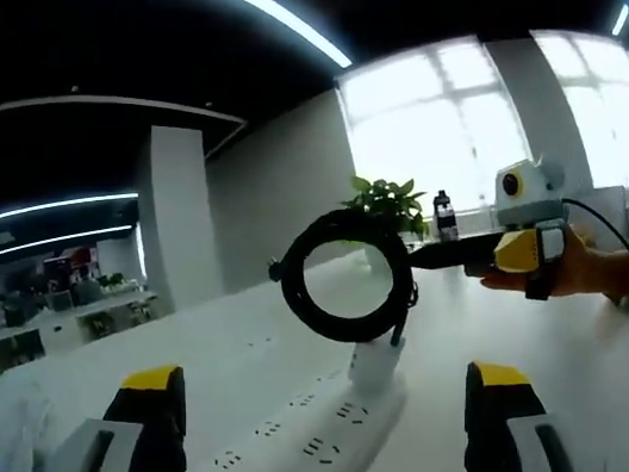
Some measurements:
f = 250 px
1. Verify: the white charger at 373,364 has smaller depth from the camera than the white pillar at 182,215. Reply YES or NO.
YES
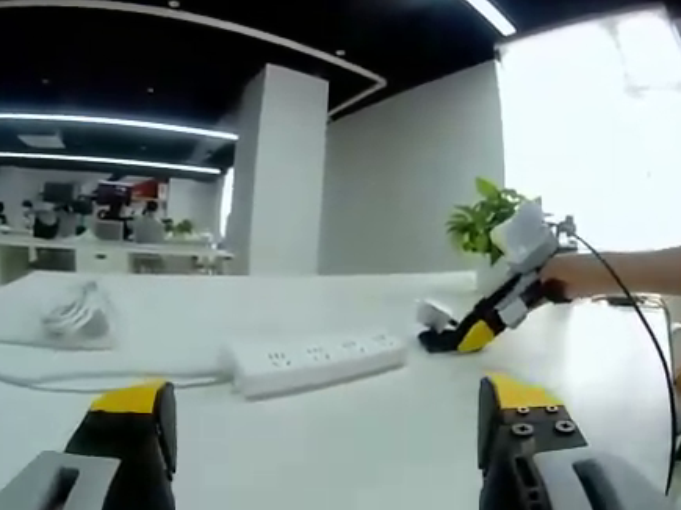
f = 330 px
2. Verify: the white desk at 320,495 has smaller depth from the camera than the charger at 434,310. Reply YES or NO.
YES
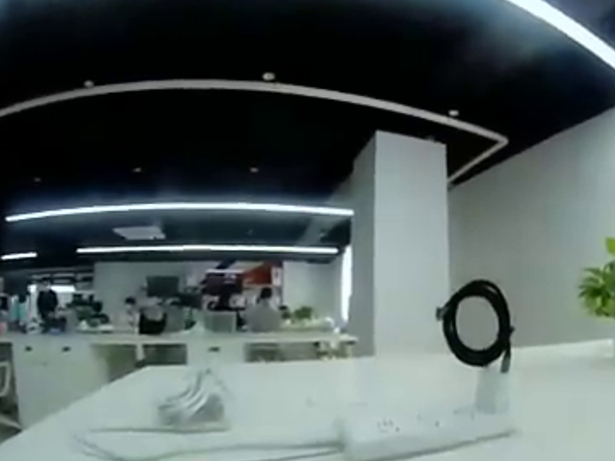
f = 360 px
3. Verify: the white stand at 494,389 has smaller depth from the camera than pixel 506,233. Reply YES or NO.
YES
